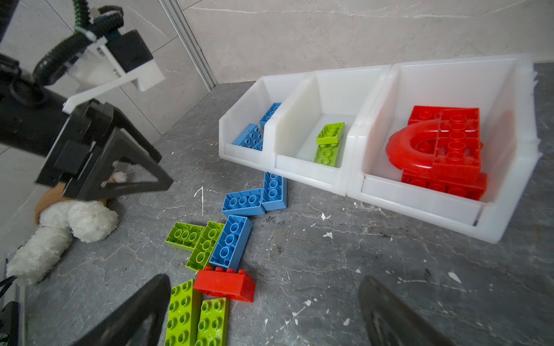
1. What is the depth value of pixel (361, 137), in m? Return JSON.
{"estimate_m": 0.205}
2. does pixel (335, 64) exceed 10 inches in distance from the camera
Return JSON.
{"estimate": true}
